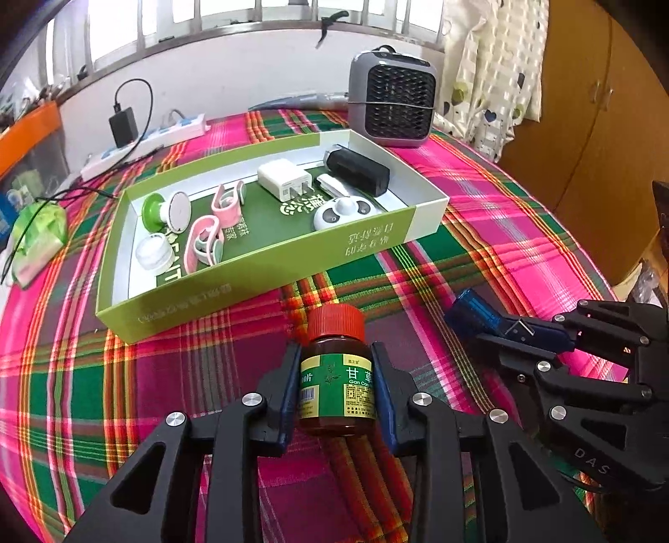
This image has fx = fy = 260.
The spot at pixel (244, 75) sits 0.425 m from the camera.
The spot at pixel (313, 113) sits 0.401 m from the camera.
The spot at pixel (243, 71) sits 0.414 m from the camera.
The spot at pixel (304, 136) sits 0.225 m from the camera.
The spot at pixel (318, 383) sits 0.090 m from the camera.
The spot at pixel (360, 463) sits 0.096 m from the camera.
